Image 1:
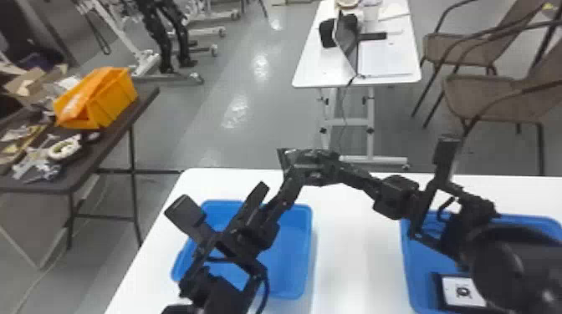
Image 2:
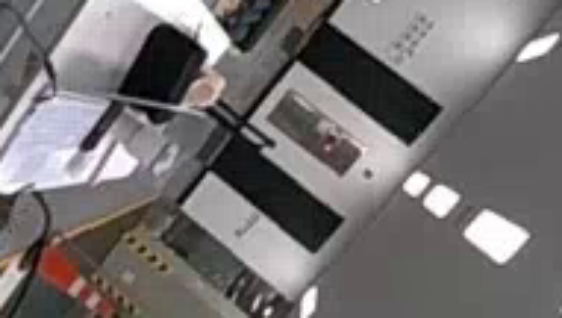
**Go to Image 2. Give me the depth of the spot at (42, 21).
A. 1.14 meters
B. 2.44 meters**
B.

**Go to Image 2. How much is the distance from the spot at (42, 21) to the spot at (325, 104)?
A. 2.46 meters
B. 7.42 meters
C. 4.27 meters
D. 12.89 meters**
B.

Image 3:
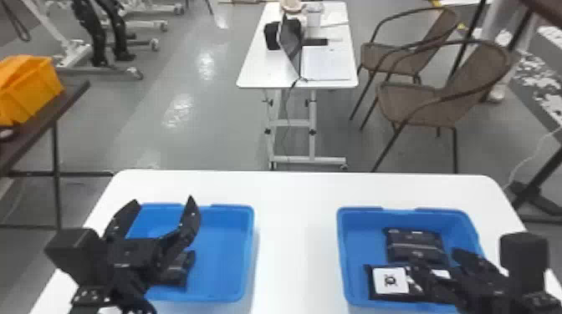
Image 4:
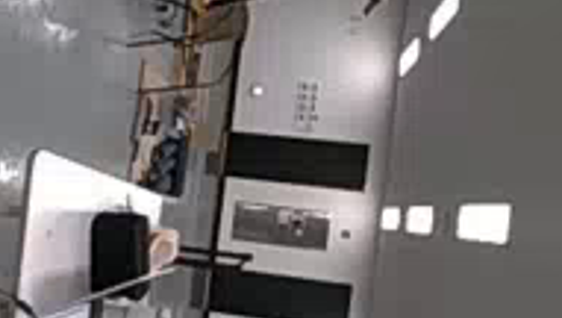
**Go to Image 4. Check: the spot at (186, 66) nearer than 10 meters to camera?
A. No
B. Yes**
B.

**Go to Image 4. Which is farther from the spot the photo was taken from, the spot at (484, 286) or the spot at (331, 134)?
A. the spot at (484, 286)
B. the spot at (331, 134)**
B.

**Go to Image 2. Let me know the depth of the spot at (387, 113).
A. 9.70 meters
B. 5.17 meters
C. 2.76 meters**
A.

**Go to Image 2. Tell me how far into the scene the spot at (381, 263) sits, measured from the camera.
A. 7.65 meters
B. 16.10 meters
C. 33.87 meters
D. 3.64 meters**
A.

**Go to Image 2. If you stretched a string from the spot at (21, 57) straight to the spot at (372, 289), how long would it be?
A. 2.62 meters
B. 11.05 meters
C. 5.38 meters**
C.

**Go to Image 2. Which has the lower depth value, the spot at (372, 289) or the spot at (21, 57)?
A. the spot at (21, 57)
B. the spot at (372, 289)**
A.

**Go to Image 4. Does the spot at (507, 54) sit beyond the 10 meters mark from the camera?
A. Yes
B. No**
B.

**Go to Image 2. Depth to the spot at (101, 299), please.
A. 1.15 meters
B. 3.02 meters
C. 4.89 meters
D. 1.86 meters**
C.

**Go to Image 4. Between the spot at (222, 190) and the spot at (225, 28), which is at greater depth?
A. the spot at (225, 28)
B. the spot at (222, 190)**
B.

